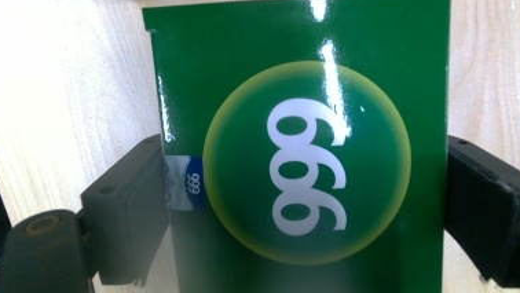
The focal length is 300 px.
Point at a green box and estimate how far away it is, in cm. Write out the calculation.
Position in the image: (300, 80)
Opposite edges: (164, 142), (446, 142)
Size in pixels = 446 - 164 = 282 px
Physical size ≈ 7.2 cm
Depth = focal length · physical size / size in pixels = 300 · 7.2 / 282 = 7.7 cm
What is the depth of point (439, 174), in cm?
7.7
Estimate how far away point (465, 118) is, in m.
0.14
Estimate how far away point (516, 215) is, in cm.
6.2
